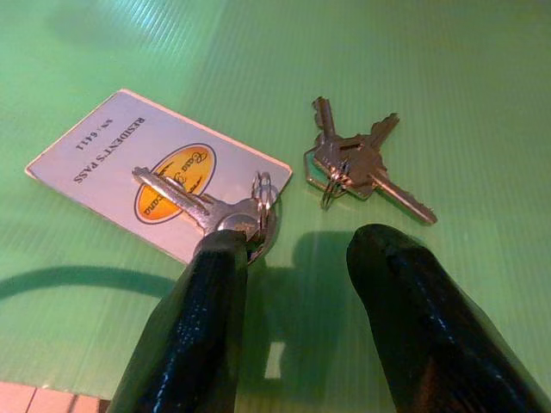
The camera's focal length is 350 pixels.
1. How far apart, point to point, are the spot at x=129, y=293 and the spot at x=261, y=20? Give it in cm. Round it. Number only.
16
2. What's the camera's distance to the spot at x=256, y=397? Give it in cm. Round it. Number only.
10
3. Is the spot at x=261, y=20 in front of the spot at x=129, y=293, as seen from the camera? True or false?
false
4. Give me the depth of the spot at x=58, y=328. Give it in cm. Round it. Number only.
11
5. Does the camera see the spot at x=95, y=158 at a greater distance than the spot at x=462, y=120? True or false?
false
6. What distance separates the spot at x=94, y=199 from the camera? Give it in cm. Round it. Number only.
12
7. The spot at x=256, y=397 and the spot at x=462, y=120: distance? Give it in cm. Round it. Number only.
15
